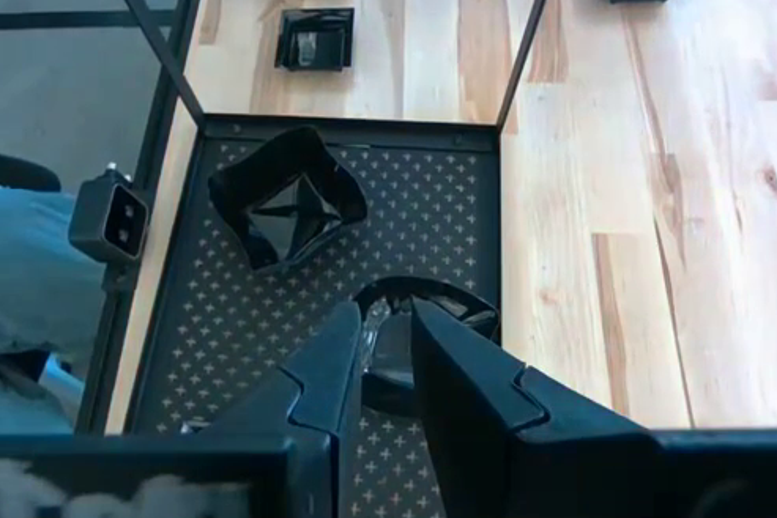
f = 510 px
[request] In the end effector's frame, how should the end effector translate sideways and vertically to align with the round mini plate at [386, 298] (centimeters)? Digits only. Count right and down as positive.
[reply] [1.3, 8.9]
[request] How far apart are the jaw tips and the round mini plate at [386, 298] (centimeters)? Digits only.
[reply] 21.1
